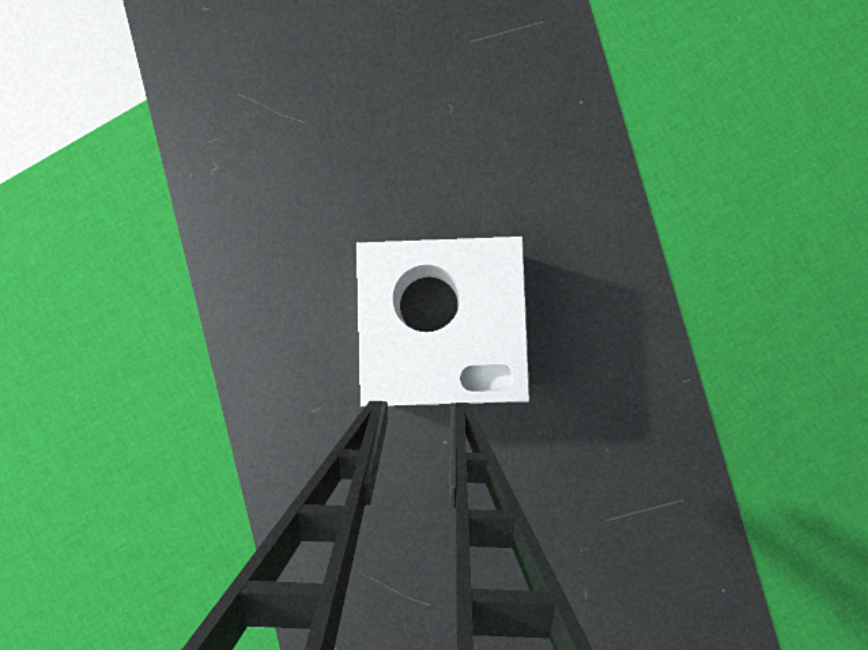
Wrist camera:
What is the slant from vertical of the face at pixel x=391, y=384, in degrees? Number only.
90
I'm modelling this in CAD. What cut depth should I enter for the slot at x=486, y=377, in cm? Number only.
0.8
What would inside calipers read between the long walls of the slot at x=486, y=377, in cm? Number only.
1.2
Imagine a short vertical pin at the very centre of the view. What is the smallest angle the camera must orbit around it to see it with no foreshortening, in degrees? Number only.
87
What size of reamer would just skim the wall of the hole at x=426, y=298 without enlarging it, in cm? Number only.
3.0
